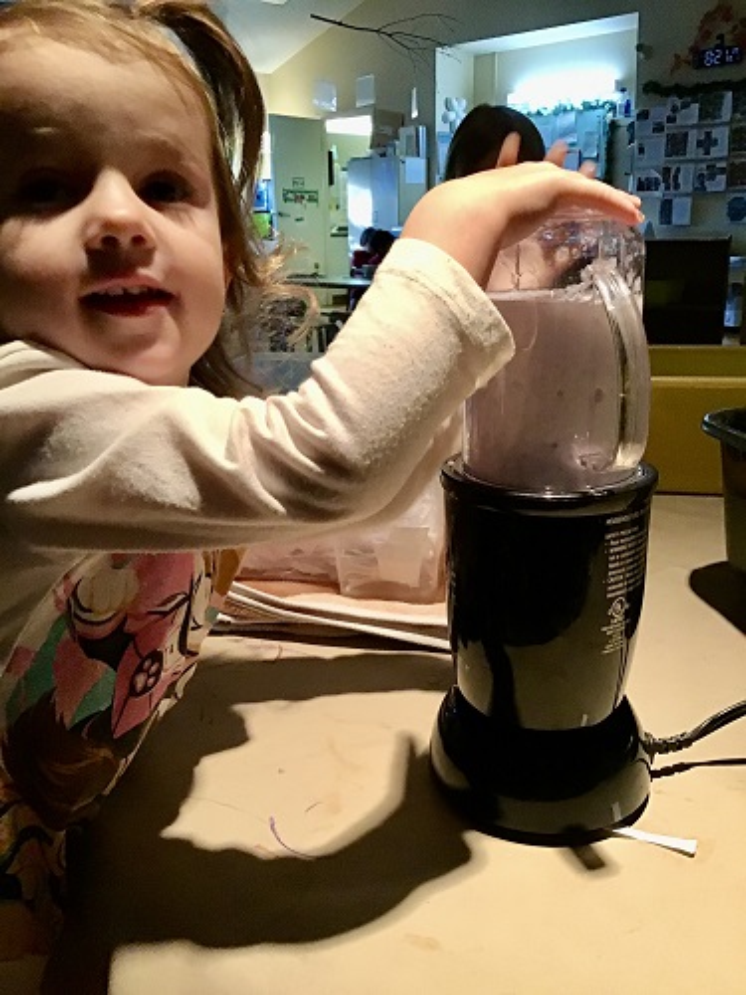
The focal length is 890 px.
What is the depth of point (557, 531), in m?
0.447
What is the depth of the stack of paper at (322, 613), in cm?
69.2
